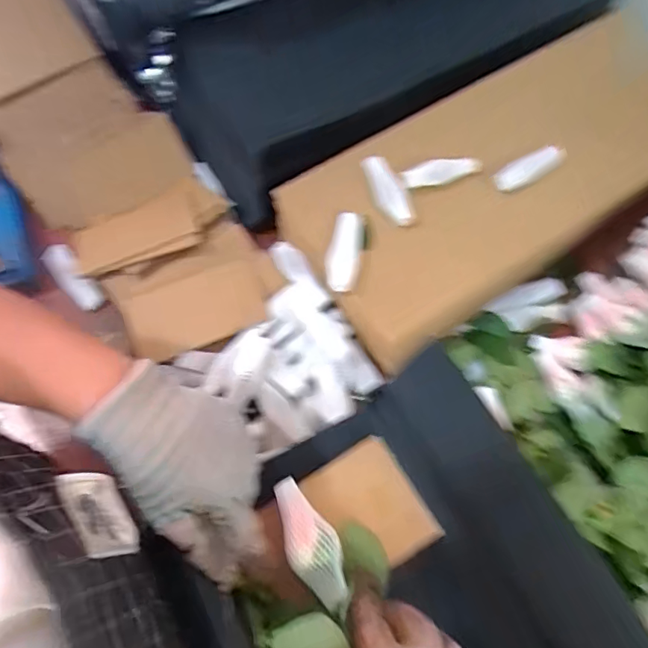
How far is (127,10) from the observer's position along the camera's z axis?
0.51 metres

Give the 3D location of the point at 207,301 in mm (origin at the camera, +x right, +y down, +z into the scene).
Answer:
(-123, -24, 517)

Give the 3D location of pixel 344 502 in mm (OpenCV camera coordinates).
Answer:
(15, 129, 351)

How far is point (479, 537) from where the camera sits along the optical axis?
1.092ft

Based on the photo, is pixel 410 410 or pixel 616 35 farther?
pixel 616 35

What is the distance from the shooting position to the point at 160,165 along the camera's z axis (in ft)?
1.91

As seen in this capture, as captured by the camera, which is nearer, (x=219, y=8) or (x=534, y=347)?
(x=534, y=347)

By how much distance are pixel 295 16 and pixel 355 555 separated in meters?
0.67

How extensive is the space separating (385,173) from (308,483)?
0.32m

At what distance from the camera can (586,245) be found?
0.58 m

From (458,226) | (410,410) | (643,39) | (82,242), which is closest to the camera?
(410,410)

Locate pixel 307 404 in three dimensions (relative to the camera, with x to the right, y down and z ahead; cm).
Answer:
(-1.7, 7.9, 47.9)

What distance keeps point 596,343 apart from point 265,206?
387 mm

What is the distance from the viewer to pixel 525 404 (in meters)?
0.48

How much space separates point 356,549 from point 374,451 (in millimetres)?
68

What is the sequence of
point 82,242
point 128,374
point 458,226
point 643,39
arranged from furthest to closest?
point 643,39 → point 82,242 → point 458,226 → point 128,374

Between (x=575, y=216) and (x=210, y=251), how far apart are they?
0.39 metres

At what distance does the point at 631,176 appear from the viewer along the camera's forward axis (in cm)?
52.7

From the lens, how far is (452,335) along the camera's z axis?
0.52 meters

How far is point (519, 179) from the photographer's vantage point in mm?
519

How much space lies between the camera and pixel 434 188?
51.9 centimetres

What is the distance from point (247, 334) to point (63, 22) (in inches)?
18.17
